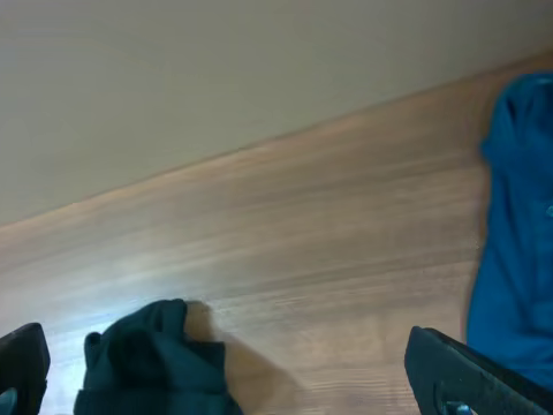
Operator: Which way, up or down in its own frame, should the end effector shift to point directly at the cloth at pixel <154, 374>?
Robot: Shift down.
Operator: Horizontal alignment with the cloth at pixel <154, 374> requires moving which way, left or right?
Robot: The cloth at pixel <154, 374>? left.
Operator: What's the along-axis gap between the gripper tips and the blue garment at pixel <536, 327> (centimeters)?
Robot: Something like 20.0 cm.
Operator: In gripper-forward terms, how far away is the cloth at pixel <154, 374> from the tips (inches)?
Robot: Roughly 9.0 in ahead of the tips.
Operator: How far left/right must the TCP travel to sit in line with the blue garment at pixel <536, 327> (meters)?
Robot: Something like 0.283 m right.
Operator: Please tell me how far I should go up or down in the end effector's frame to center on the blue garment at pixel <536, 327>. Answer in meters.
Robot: Move the gripper 0.178 m down.
